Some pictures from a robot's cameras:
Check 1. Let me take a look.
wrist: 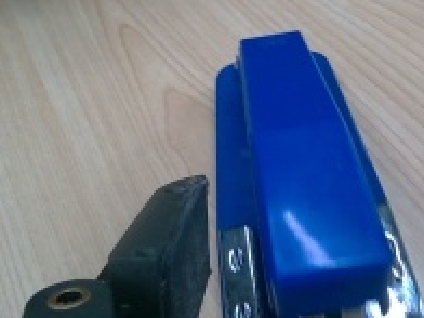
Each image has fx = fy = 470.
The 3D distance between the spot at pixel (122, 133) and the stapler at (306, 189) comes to 12 cm.
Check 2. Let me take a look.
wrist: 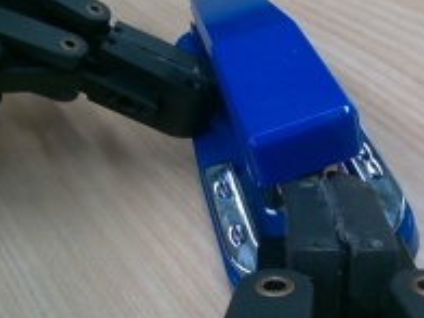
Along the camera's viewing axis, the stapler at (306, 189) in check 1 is 10 cm out.
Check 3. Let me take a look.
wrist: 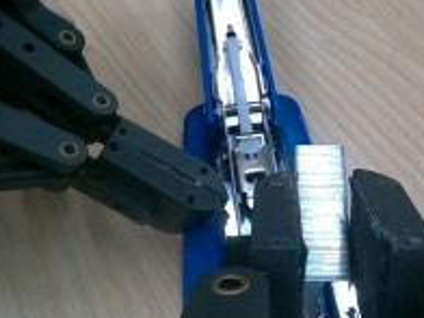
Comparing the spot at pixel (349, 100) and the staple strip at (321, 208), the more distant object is the spot at pixel (349, 100).
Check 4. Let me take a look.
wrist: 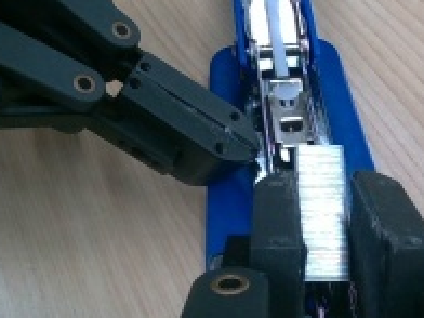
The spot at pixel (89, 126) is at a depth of 13 cm.
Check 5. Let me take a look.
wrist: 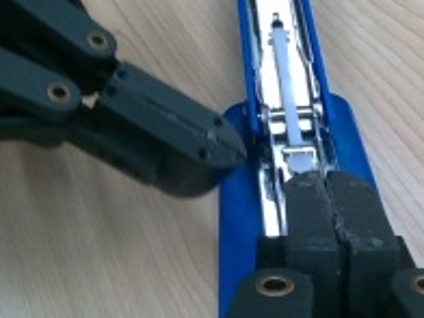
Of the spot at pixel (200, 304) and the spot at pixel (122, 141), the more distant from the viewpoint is the spot at pixel (200, 304).
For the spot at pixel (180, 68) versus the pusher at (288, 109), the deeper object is the spot at pixel (180, 68).
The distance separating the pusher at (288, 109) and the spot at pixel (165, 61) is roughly 9 cm.
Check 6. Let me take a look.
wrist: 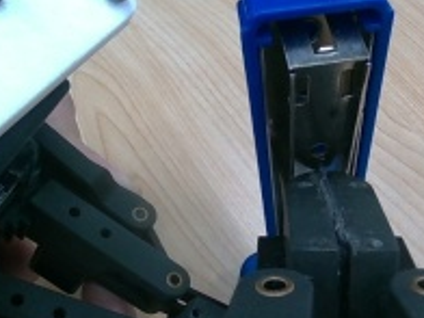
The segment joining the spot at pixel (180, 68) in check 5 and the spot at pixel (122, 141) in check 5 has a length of 9 cm.
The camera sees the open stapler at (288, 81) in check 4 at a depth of 14 cm.
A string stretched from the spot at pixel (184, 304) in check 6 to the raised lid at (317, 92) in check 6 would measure 8 cm.
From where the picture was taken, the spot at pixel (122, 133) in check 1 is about 20 cm away.
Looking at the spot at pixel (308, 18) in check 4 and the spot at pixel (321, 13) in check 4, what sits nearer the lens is the spot at pixel (308, 18) in check 4.
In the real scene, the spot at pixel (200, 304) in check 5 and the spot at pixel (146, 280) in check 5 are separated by 2 cm, point to point.
